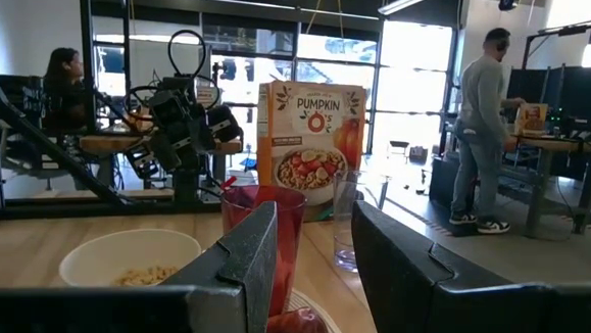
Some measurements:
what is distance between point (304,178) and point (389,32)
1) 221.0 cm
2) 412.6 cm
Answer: 2) 412.6 cm
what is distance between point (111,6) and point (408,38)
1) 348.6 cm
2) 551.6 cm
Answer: 1) 348.6 cm
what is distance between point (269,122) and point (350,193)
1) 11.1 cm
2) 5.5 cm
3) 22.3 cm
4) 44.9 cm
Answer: 3) 22.3 cm
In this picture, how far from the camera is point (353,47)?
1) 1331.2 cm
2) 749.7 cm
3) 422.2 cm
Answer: 3) 422.2 cm
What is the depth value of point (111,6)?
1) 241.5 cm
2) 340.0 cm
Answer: 2) 340.0 cm
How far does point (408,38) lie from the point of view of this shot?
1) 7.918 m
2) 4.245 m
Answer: 2) 4.245 m
